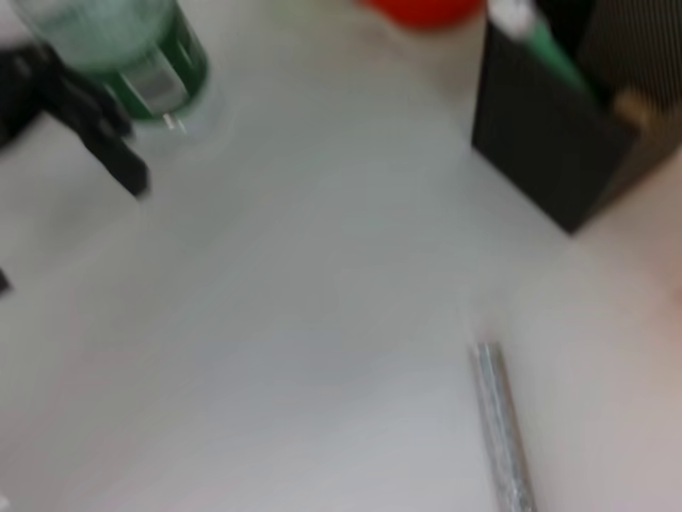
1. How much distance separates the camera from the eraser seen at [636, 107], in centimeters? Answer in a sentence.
The eraser seen at [636, 107] sits 30.6 centimeters from the camera.
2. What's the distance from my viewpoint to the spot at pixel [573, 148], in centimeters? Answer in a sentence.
Seen from the camera, the spot at pixel [573, 148] lies at a depth of 24.5 centimeters.
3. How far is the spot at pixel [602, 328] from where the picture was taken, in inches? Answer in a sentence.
Looking through the camera, the spot at pixel [602, 328] is about 11.5 inches away.
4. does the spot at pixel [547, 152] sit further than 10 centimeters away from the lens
Yes.
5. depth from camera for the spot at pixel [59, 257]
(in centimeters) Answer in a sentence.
Looking through the camera, the spot at pixel [59, 257] is about 33.6 centimeters away.
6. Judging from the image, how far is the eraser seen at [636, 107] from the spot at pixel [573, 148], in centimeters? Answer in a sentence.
The spot at pixel [573, 148] lies at a distance from the eraser seen at [636, 107] of about 8.4 centimeters.
